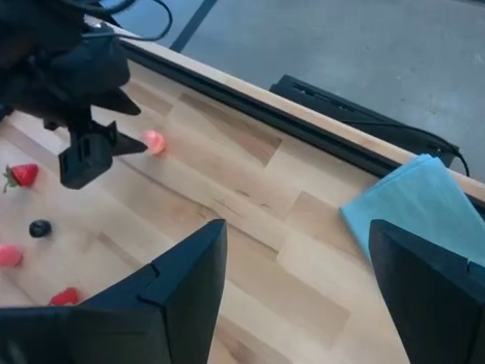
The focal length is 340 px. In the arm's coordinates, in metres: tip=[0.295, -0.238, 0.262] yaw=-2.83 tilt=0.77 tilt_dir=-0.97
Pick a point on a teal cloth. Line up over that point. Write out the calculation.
Teal cloth: pixel (418, 199)
Spot straight below the gripper: (352, 284)
Offset right in the picture ≈ 0.073 m
Offset up in the picture ≈ 0.080 m
Picture right, in the arm's axes = (cos(yaw), sin(yaw)) = (cos(-2.83), sin(-2.83)) = (-0.952, -0.307)
Picture up, in the arm's axes = (-sin(yaw), cos(yaw)) = (0.307, -0.952)
Move = offset right × picture right + offset up × picture up = 0.073 × (-0.952, -0.307) + 0.080 × (0.307, -0.952) = (-0.045, -0.099) m
New position = tip + move = (0.295, -0.238) + (-0.045, -0.099) = (0.250, -0.337) m
Distance to move = √((-0.045)² + (-0.099)²) = 0.109 m
Already lined up (within 0.02 m)? 0.109 ≥ 0.02, so no
